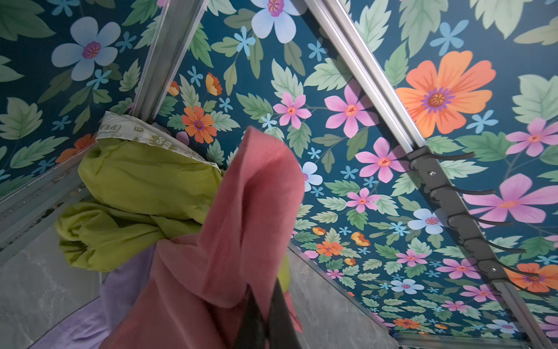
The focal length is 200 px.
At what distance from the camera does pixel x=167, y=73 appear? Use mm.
Roughly 382 millimeters from the viewpoint.
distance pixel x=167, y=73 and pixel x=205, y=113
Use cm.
My estimate is 9.6 centimeters.
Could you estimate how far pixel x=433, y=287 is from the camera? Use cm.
Around 57.4 centimeters.
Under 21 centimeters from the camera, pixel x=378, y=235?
no
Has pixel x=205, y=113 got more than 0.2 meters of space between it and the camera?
yes
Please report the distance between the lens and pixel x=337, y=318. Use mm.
Maybe 602 millimeters.
